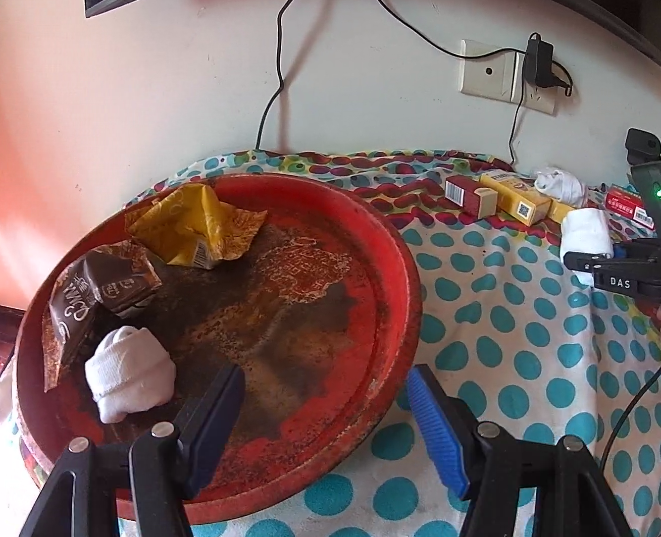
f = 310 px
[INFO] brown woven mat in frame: false
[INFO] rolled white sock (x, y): (130, 380)
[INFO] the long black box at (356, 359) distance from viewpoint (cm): long black box not visible
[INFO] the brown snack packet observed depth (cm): 15.9
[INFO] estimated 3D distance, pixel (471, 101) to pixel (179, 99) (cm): 45.5
